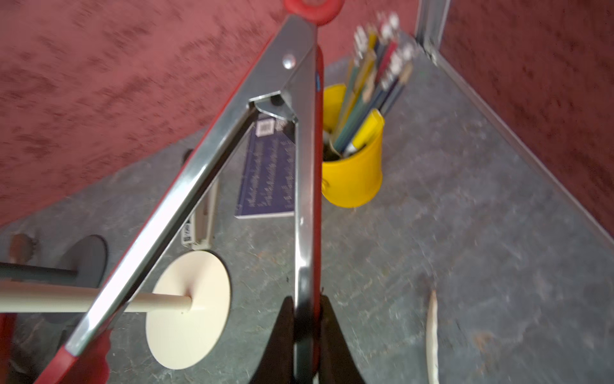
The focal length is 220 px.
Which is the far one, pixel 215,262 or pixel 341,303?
pixel 215,262
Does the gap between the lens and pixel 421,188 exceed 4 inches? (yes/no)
yes
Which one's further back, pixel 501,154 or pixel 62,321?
pixel 62,321
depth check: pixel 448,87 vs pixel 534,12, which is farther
pixel 448,87
